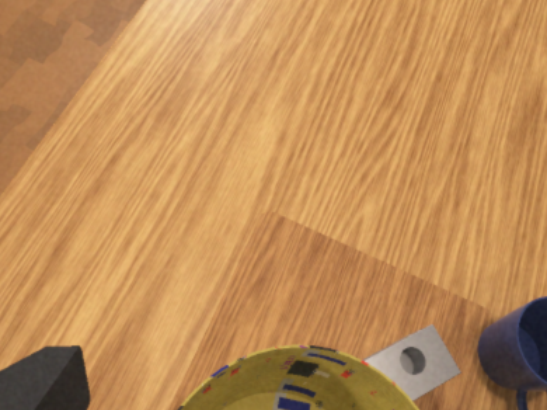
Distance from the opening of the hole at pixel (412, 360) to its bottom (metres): 0.03
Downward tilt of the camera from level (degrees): 63
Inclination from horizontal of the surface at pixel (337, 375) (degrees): 82
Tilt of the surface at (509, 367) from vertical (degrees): 5
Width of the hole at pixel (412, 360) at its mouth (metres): 0.03
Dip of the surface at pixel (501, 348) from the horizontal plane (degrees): 85
